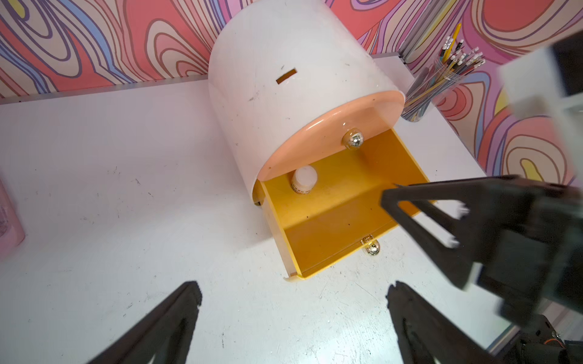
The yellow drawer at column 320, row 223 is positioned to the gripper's right.
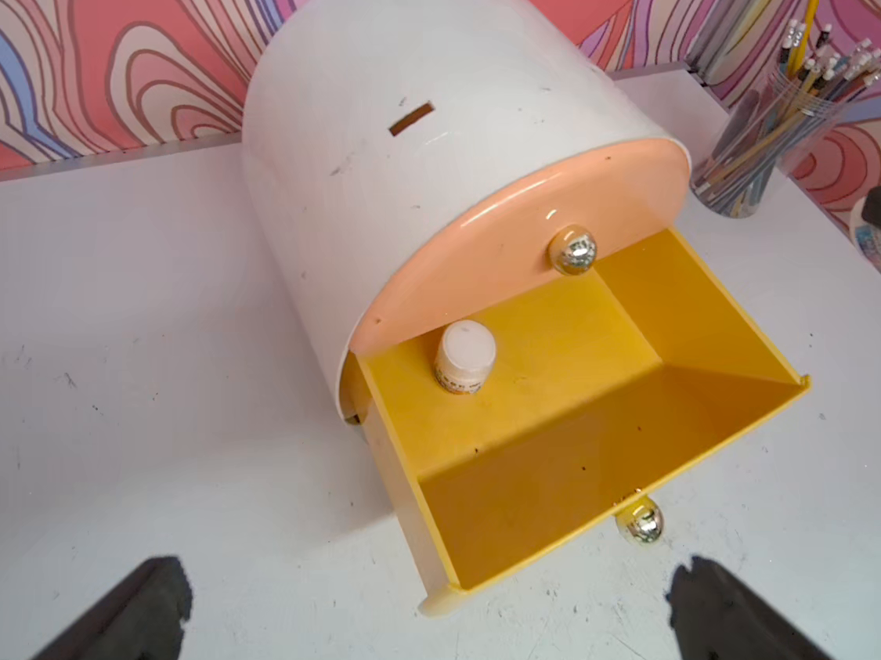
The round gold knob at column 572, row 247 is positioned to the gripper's right.
